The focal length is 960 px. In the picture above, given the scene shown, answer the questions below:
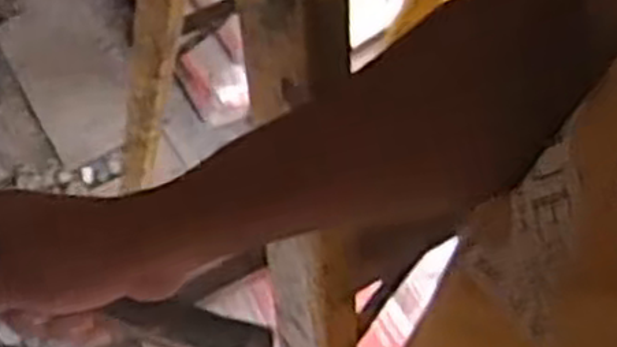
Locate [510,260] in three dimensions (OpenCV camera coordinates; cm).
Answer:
(8.5, 3.7, 42.4)

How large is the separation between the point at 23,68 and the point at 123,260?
2.409 m

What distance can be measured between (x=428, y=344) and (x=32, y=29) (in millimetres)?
2502

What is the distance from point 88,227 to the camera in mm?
475

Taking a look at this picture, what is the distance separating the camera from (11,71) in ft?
8.928

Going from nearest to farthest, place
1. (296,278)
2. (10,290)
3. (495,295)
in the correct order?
(495,295) < (10,290) < (296,278)

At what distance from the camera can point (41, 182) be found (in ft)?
8.304

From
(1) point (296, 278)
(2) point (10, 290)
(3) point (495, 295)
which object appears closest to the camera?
(3) point (495, 295)

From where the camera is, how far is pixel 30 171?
2547mm

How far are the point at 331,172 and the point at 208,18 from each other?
38.9cm

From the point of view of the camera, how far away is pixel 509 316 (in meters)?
0.401

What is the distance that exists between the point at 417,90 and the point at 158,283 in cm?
16.2

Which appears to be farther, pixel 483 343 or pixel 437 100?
pixel 437 100

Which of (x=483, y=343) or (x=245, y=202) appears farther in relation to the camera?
(x=245, y=202)

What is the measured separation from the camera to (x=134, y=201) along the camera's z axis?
480 millimetres

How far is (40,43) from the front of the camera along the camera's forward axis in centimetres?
277.0

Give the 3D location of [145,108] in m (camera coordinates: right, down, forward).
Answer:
(-0.148, -0.059, 0.868)

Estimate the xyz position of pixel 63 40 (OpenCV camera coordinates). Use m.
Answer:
(-0.719, -0.394, 2.775)

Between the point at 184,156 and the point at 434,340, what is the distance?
1980 millimetres

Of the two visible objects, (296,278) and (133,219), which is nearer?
(133,219)

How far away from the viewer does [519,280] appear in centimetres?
40.4

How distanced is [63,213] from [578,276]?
25.4cm

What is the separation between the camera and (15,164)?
2561 millimetres
